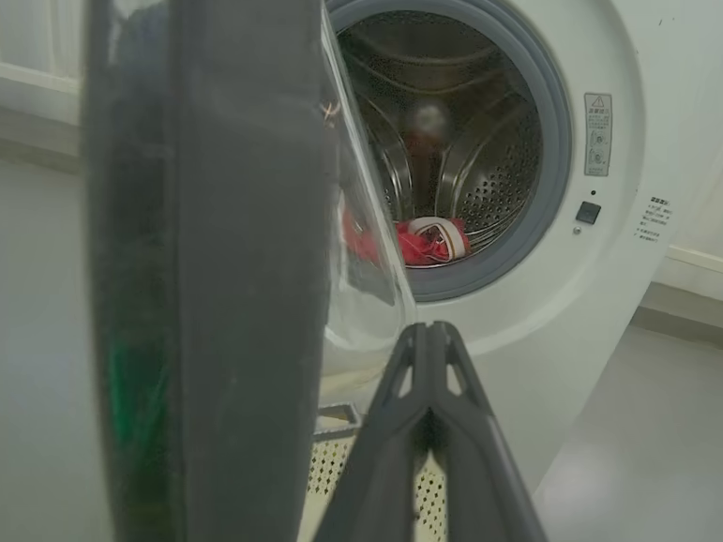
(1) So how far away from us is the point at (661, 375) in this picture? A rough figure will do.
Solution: 1.10 meters
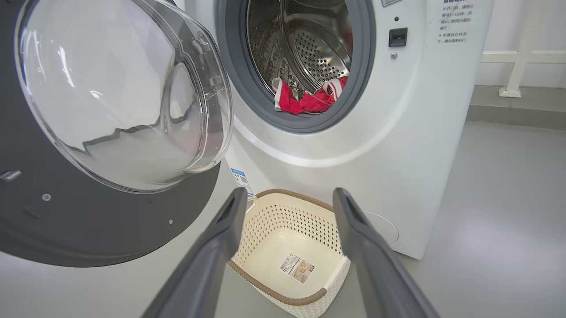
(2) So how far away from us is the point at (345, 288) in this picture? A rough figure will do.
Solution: 0.50 meters
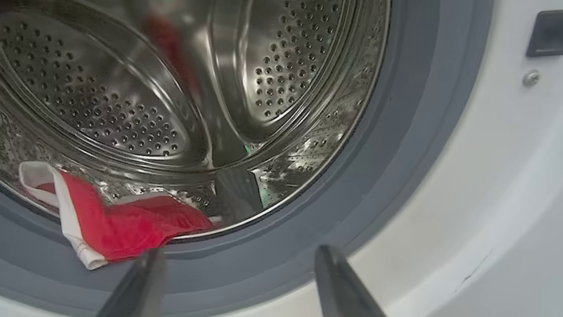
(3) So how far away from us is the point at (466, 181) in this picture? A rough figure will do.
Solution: 0.25 meters
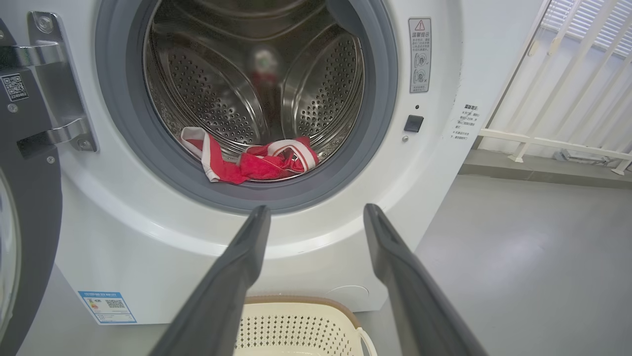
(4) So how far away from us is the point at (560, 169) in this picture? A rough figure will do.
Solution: 1.52 meters
